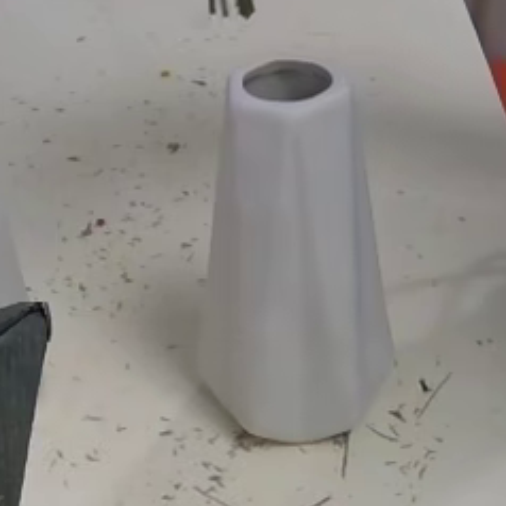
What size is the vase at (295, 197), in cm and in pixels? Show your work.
Physical size ≈ 13.8 cm
Edge pixels: (295, 62), (295, 441)
Apparent size = 441 − 62 = 379 px
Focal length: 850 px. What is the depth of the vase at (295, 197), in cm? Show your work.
Depth = focal length × physical size ÷ apparent size = 850 × 13.8 ÷ 379 = 30.9 cm
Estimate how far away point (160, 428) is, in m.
0.333
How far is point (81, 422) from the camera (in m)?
0.338
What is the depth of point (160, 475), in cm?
31.6
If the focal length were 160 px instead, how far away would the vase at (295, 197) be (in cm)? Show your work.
Depth = focal length × physical size ÷ apparent size = 160 × 13.8 ÷ 379 = 5.8 cm
